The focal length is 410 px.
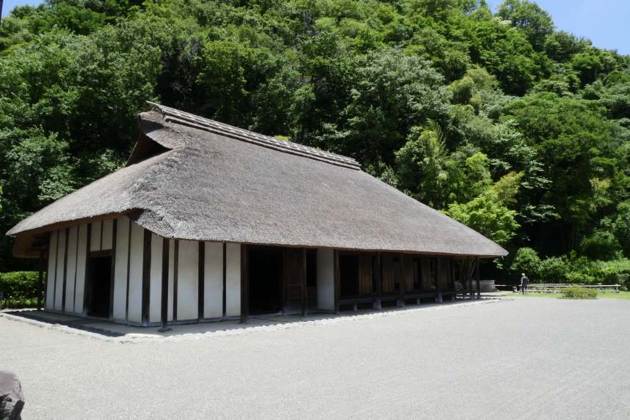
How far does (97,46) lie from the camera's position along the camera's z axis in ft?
80.5

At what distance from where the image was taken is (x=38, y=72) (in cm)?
2180

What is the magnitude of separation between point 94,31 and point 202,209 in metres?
29.2

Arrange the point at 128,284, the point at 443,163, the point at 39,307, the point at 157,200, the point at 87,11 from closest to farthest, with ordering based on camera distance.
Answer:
the point at 157,200
the point at 128,284
the point at 39,307
the point at 443,163
the point at 87,11

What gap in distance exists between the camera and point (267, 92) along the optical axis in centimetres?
2859

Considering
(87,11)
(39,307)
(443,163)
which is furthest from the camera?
(87,11)

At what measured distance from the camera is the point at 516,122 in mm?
31297

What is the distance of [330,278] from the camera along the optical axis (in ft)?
40.0

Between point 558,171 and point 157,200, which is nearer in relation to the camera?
point 157,200

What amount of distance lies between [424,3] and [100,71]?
33.2 metres

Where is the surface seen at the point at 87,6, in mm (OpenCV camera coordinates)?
(-19094, -17095, 34750)

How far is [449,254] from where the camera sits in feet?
48.7

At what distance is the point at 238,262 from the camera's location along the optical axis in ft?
33.3

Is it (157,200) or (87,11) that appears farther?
(87,11)

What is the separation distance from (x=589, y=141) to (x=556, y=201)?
4.67 m

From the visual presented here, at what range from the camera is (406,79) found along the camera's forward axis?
28703 millimetres

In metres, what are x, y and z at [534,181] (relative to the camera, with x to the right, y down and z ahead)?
(15.72, -2.05, 29.66)

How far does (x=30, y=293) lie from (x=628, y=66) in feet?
189

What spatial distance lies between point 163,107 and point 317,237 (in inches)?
244

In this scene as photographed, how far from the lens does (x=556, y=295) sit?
808 inches

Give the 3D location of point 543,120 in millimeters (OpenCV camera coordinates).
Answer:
(16993, -6655, 30828)

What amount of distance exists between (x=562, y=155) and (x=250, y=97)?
2251 centimetres

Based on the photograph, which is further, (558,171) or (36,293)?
(558,171)
